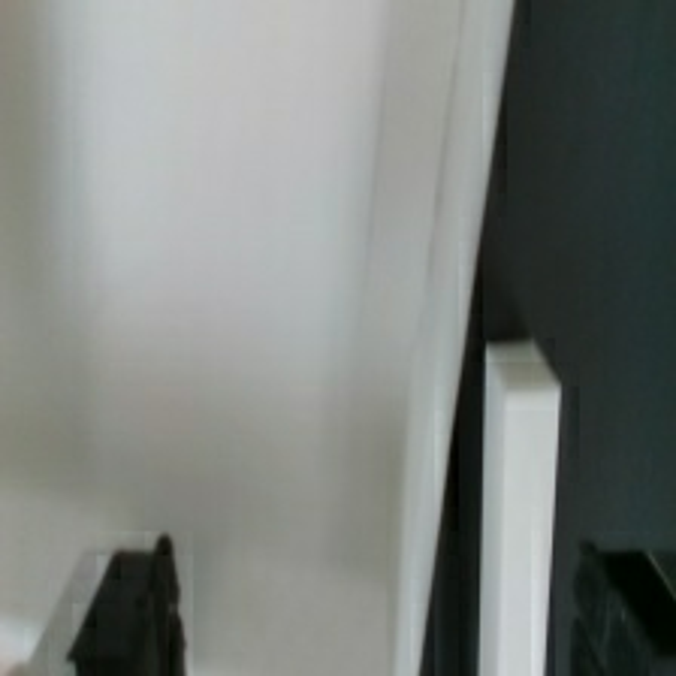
Less than 370mm from the camera: is that where the spot at pixel (614, 445) is? True or false? true
How far is the spot at pixel (626, 357) from me, looking through this camera? about 214mm
Distance of the spot at pixel (496, 466) from the lens? about 204mm
Depth estimate for the spot at pixel (574, 279), please. about 208mm
Find the distance between the spot at pixel (454, 647) and the camera. about 242mm
